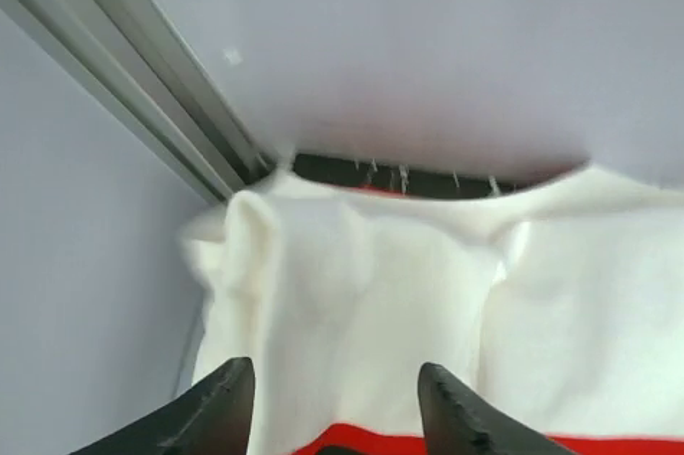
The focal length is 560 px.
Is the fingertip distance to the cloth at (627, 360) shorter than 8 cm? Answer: no
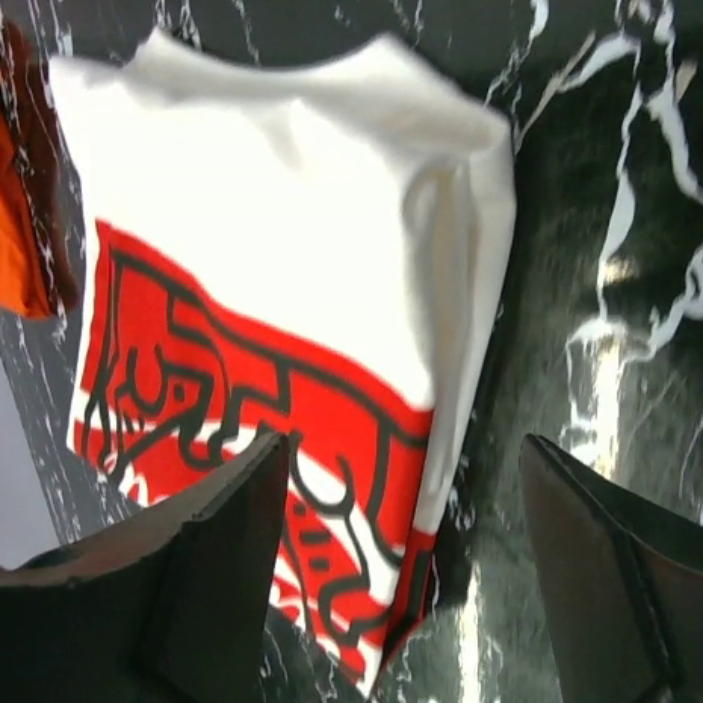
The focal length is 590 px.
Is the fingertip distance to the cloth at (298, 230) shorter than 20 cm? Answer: yes
